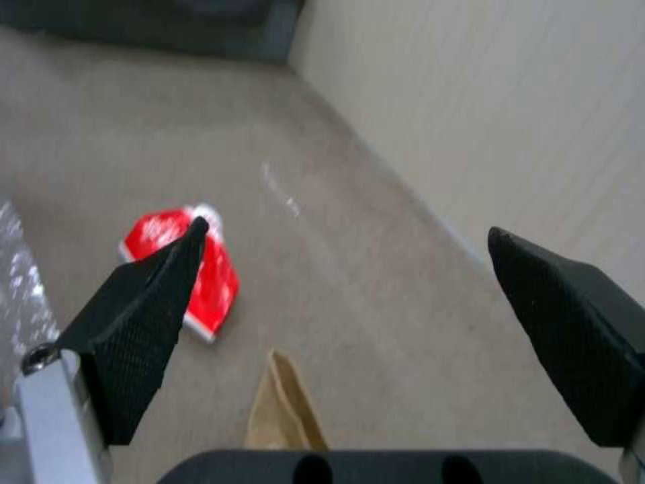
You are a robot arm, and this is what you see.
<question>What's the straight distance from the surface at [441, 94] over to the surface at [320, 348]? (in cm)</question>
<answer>Going straight from the surface at [441, 94] to the surface at [320, 348] covers 60.2 cm.</answer>
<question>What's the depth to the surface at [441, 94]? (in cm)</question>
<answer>The estimated depth of the surface at [441, 94] from the camera is 81.1 cm.</answer>
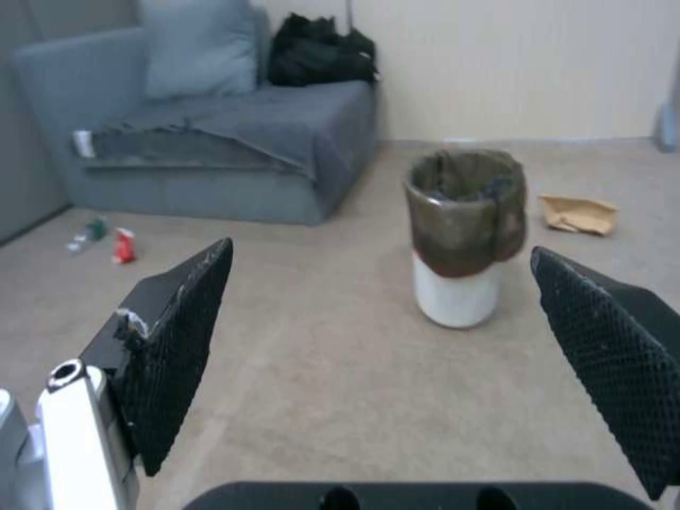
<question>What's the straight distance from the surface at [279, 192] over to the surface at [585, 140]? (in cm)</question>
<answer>Going straight from the surface at [279, 192] to the surface at [585, 140] covers 133.5 cm.</answer>
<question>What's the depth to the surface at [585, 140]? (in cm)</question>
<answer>The estimated depth of the surface at [585, 140] from the camera is 151.1 cm.</answer>
